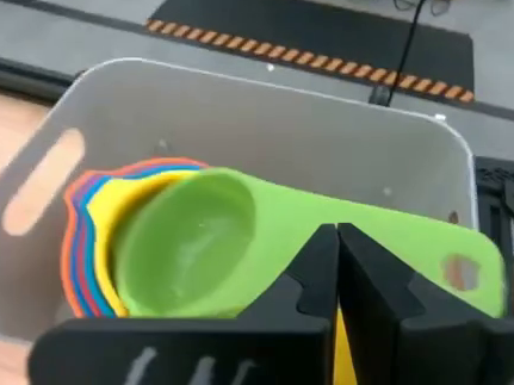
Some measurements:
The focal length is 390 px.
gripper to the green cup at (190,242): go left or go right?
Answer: Going by the photo, left.
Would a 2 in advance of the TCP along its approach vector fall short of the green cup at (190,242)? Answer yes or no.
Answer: no
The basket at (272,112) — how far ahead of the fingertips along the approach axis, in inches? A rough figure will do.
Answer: About 4 in, forward only.
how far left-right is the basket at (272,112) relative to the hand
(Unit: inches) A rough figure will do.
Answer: From here, 1 in to the left.
